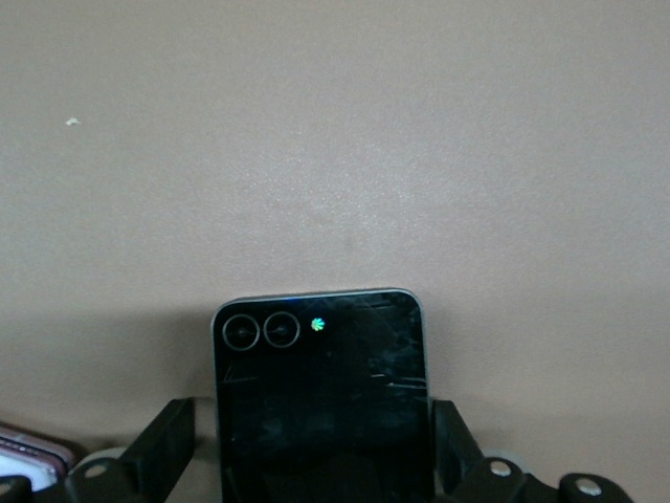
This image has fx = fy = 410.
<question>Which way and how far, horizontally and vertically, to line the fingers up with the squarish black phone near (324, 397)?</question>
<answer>6 millimetres to the right, 19 millimetres up</answer>
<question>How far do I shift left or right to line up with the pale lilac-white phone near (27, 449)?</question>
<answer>93 millimetres to the left</answer>
